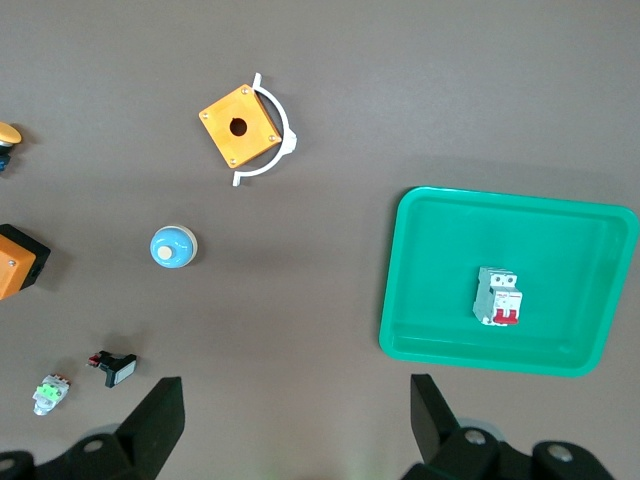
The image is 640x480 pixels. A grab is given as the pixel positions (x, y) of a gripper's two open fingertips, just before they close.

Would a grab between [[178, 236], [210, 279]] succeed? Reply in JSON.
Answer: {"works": false, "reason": "finger_hits_object"}

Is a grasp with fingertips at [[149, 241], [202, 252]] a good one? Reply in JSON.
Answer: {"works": true}

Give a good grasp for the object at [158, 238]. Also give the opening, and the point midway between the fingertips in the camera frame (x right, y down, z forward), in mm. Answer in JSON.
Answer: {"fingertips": [[160, 221], [193, 267]], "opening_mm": 82, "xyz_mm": [-215, 4, 570]}

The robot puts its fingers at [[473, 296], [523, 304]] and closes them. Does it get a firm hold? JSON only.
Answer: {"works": true}

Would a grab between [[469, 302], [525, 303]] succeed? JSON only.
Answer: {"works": true}

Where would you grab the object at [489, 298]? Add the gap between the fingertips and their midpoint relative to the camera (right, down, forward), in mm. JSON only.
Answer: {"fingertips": [[470, 294], [525, 305]], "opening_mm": 81, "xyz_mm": [248, 82, 543]}

